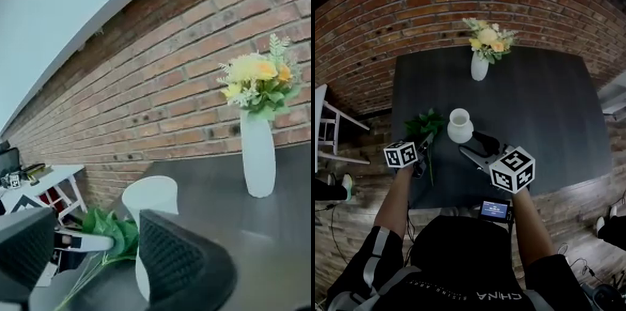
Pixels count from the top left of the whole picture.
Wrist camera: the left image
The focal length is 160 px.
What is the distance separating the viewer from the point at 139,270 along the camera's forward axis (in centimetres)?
20.7

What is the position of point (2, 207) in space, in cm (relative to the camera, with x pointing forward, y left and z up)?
(79.3, 103.0, -43.3)

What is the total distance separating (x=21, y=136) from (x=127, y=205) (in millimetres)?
2234

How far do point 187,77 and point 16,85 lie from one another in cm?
135.9

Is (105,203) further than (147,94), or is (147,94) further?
(105,203)

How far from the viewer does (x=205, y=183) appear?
529 mm

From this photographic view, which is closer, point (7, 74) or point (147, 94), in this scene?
point (147, 94)

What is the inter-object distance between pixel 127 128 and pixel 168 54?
39.2 cm

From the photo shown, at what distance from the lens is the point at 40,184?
93.9cm

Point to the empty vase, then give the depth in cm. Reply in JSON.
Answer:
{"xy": [150, 199], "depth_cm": 16.7}

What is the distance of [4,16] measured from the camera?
628 mm

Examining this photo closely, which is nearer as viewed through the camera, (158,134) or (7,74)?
(158,134)

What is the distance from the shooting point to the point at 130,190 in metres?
0.19

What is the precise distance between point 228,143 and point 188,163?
167mm

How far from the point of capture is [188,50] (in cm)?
52.6

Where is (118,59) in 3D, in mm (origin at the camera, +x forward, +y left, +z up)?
(641, 141, 434)

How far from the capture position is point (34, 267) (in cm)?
5.9

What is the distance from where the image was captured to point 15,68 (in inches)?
33.21
